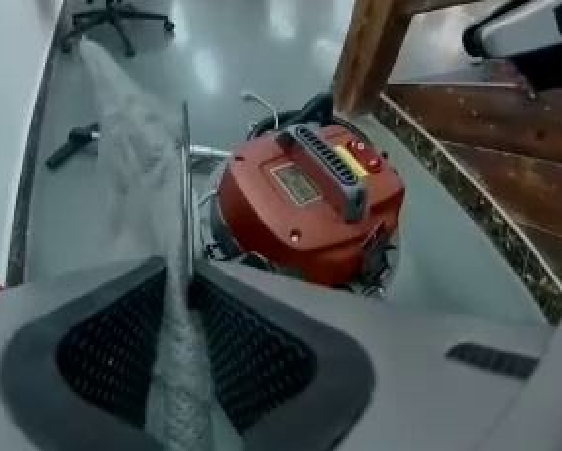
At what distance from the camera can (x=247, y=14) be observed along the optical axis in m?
1.720

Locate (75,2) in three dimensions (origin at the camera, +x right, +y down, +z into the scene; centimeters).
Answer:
(-132.3, -145.0, 124.8)

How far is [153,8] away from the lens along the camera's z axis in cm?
152.4

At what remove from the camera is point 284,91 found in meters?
1.266

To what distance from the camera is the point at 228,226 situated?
393 millimetres

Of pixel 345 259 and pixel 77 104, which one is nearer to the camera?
pixel 345 259

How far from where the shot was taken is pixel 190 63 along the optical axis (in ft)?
4.029

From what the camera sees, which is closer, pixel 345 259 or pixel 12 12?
pixel 345 259

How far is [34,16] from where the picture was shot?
712 mm

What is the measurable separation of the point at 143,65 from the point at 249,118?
2.025 ft

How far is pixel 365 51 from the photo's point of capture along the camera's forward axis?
3.220 feet

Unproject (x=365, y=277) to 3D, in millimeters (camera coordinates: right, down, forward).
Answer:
(110, 69, 419)

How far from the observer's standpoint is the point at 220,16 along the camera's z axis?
1628 mm

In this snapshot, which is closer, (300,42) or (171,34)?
(171,34)

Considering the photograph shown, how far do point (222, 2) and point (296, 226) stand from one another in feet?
7.316

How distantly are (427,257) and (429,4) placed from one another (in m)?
0.758

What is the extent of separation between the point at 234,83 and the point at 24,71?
0.892m

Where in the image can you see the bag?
[140, 155]
